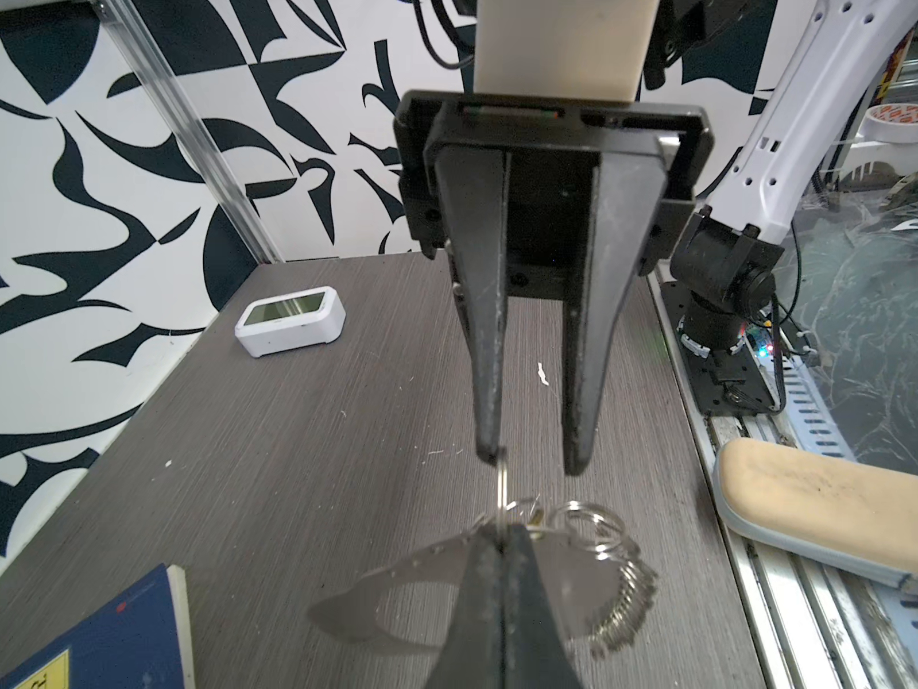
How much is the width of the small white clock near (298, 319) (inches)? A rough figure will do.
around 3 inches
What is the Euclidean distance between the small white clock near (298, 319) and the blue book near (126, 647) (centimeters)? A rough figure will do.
around 34 centimeters
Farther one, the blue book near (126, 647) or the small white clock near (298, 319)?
the small white clock
